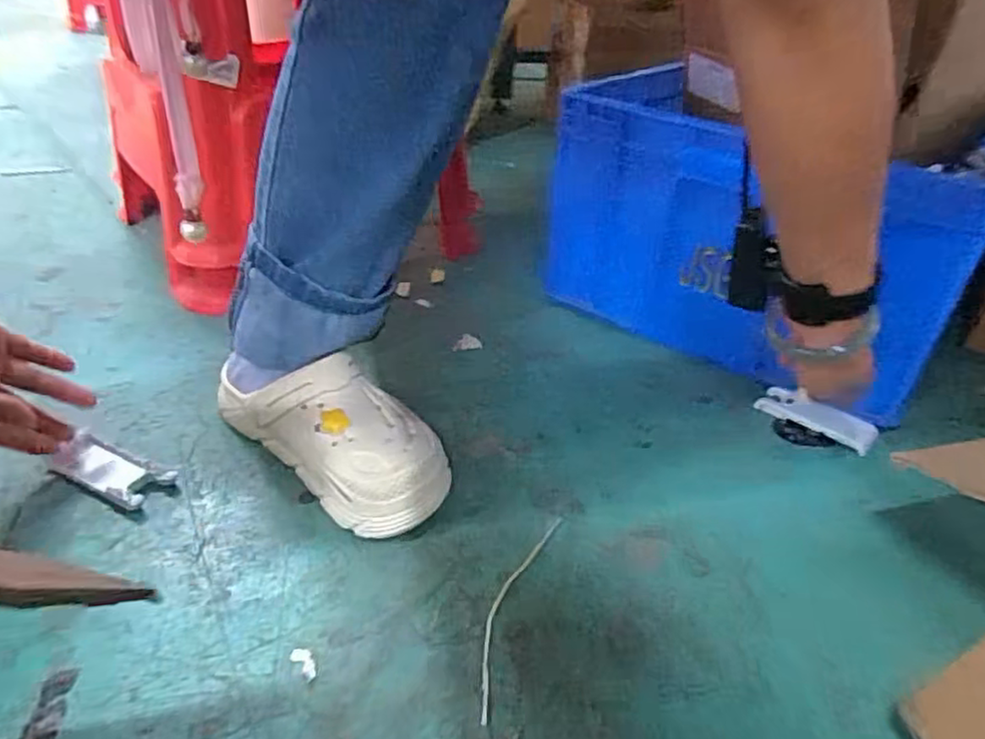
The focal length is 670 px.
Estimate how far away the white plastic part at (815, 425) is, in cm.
63.6
